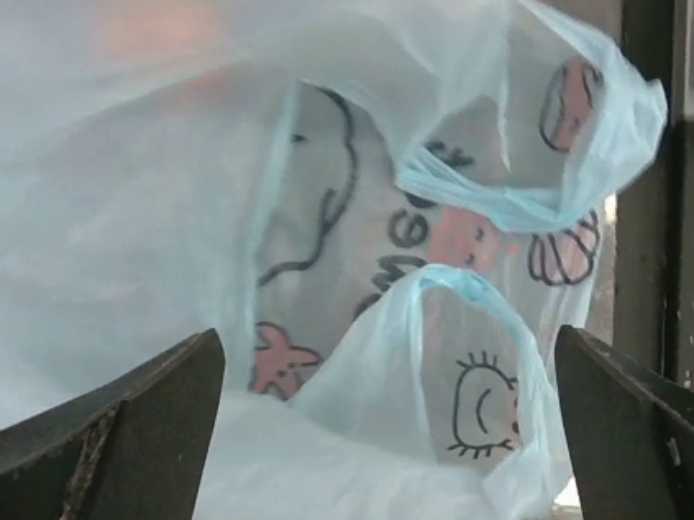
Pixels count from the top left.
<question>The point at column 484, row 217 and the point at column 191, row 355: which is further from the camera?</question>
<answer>The point at column 484, row 217</answer>
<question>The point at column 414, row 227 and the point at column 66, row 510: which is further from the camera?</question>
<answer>The point at column 414, row 227</answer>
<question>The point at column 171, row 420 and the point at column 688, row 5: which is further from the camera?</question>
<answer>The point at column 688, row 5</answer>
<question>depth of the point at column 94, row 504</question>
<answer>3.5 in</answer>
